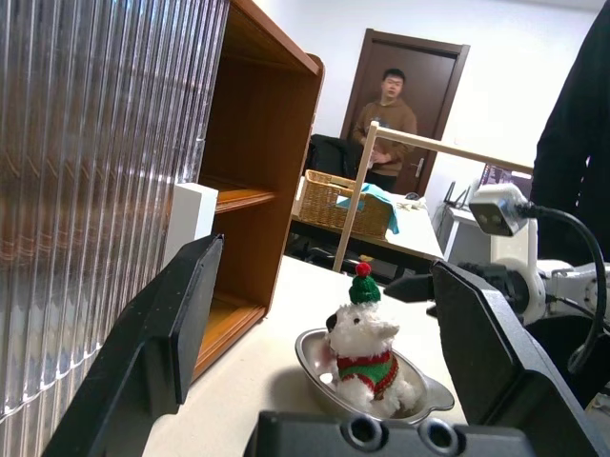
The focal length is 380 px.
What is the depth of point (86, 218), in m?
0.183
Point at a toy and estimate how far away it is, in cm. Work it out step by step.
Position in the image: (372, 383)
Endpoints: (333, 352), (395, 334)
Size in pixels = sqrt((395 - 333)^2 + (352 - 334)^2) = 65 px
Physical size ≈ 6.3 cm
Depth = focal length * physical size / size in pixels = 380 * 6.3 / 65 = 36.8 cm
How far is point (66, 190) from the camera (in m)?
0.168
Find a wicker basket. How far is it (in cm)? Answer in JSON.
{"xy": [322, 189], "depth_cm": 109.3}
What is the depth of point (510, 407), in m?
0.074
